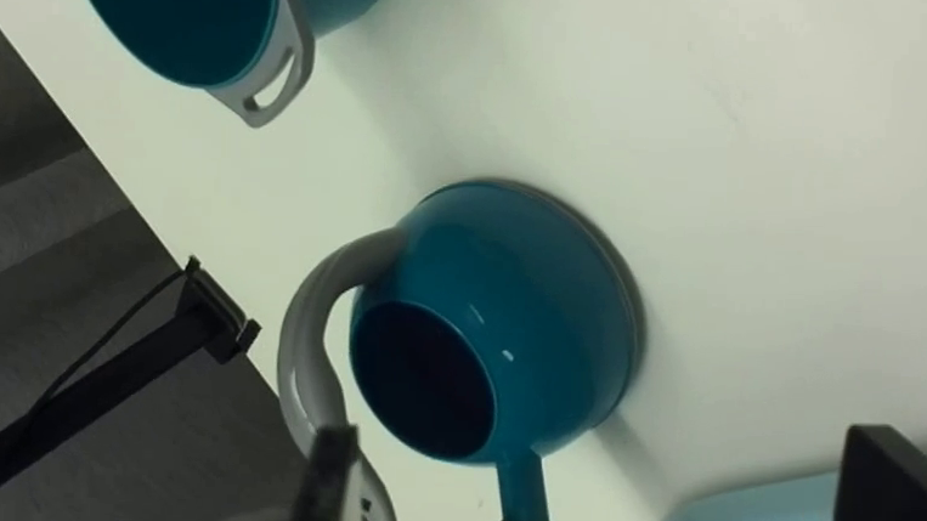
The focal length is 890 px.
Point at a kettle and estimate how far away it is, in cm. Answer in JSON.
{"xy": [536, 307], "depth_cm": 32.9}
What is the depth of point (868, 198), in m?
0.285
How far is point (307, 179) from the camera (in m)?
0.440
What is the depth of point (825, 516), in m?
0.307
